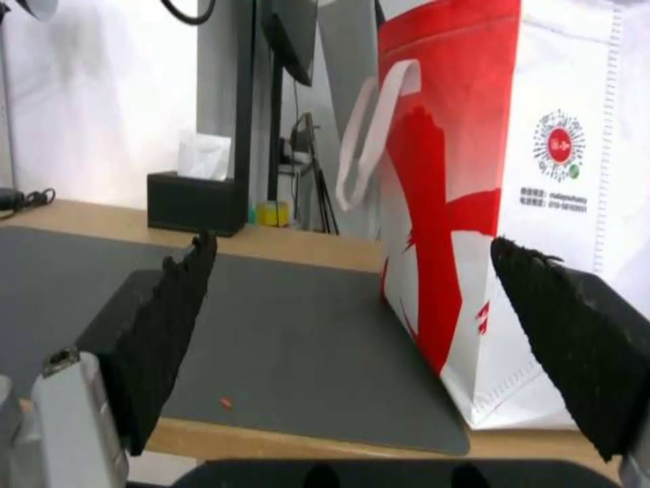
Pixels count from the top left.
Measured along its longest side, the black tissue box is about 23.0 centimetres.
